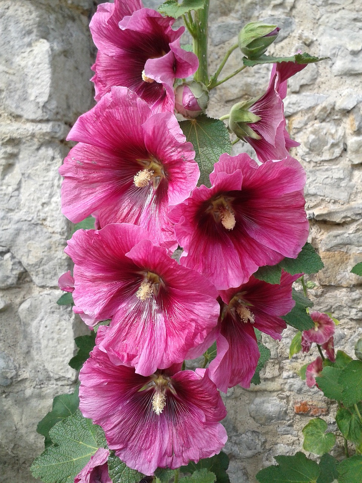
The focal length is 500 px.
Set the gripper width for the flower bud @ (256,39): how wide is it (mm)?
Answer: 21 millimetres.
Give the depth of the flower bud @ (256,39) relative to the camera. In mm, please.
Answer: 328 millimetres.
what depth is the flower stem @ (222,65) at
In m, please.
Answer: 0.348 metres.
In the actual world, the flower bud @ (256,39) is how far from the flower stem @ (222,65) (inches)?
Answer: 1.2 inches.
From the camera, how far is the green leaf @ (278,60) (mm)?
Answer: 310 millimetres.
